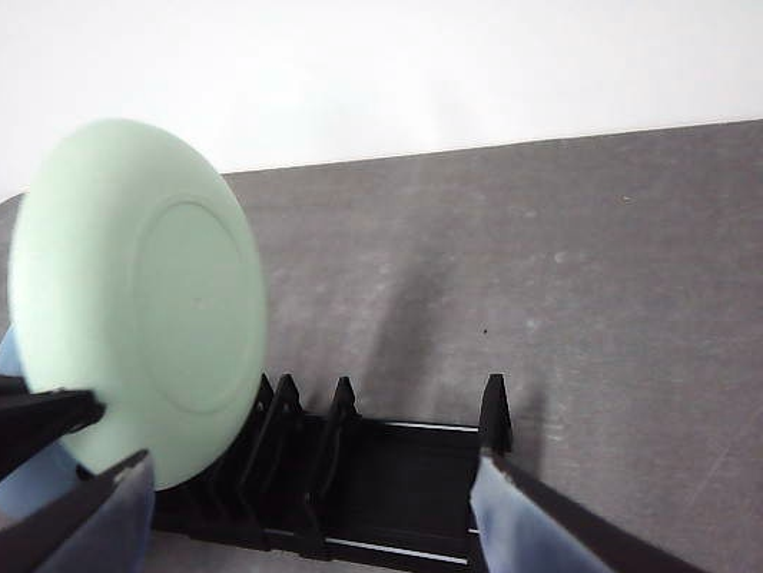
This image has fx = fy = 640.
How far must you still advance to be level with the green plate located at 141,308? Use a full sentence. Along where the gripper points, the separation between its tips and the green plate located at 141,308 is 20.4cm.
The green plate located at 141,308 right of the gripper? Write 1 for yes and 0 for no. 0
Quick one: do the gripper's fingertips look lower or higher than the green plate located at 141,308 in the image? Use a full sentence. The gripper's fingertips are lower in the image.
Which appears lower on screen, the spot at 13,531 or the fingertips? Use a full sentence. In the image, the spot at 13,531 appears lower than the fingertips.
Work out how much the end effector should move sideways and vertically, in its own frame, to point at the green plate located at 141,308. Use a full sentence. To line the gripper up with the green plate located at 141,308 in its own frame, it should move 9.1cm left and 3.3cm down.
